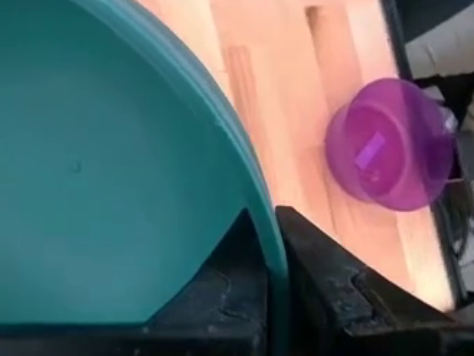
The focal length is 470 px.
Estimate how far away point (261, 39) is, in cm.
42.7
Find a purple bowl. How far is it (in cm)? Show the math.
Pixel: (389, 143)
Edge pixels: (331, 123), (451, 163)
Span in the image = sqrt((451 - 331)^2 + (163 - 123)^2) = 126 px
Physical span ≈ 11.4 cm
Depth = focal length * physical span / span in the image = 470 * 11.4 / 126 = 42.5 cm
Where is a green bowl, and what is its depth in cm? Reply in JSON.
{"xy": [15, 178], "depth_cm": 13.2}
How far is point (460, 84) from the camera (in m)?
0.662
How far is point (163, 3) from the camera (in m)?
0.400
